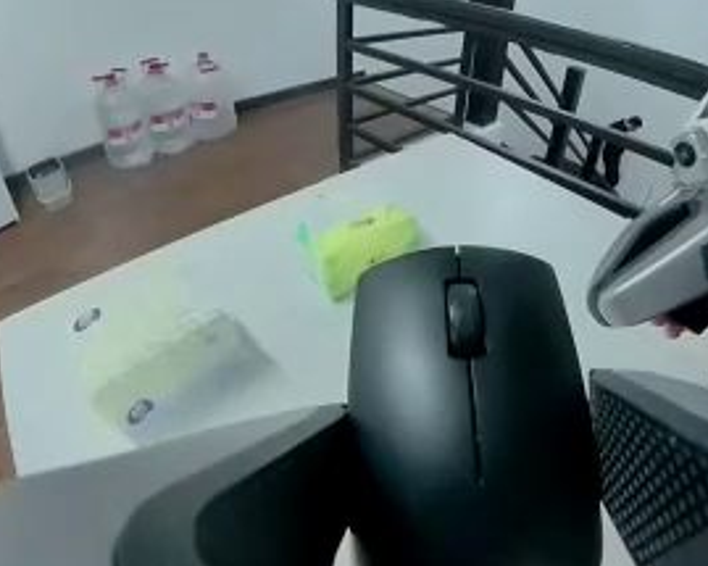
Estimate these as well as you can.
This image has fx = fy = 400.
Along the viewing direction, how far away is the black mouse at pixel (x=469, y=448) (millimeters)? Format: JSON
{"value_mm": 97}
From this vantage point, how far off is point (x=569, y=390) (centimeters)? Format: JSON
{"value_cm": 10.1}
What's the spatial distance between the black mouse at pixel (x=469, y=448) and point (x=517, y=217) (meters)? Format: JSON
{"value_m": 0.539}
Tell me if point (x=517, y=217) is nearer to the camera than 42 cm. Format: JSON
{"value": false}
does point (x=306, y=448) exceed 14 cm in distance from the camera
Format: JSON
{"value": false}
